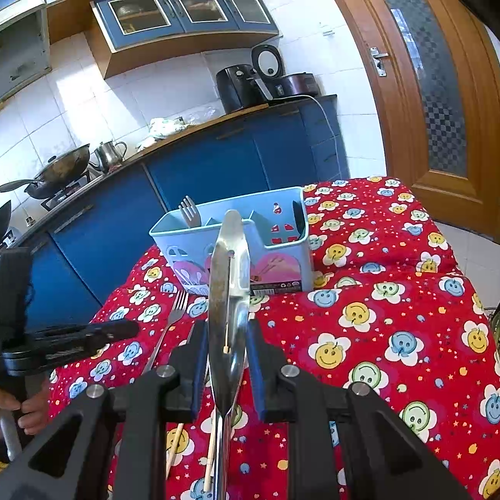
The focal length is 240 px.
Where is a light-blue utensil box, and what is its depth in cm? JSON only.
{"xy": [274, 219], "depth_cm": 28.6}
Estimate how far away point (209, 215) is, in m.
0.310
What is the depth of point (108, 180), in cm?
64.0
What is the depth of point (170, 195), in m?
0.776
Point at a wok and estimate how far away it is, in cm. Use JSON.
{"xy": [65, 169], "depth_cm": 66.3}
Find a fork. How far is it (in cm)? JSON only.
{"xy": [189, 210], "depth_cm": 25.2}
